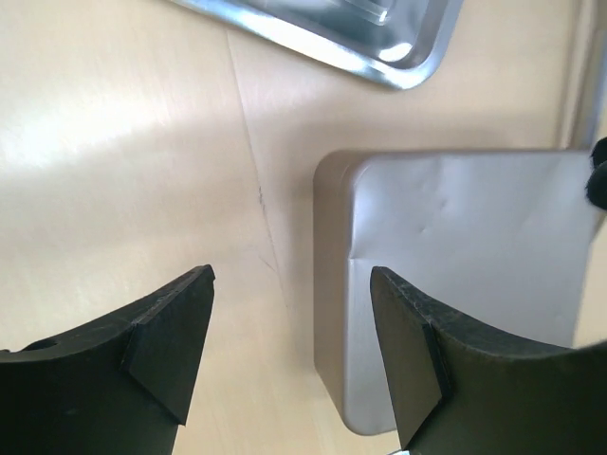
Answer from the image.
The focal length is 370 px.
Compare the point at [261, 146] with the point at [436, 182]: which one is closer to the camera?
point at [436, 182]
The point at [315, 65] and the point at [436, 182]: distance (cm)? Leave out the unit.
11.1
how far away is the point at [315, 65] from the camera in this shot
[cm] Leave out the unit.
24.4
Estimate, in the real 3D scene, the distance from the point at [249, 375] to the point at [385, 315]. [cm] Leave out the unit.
19.2
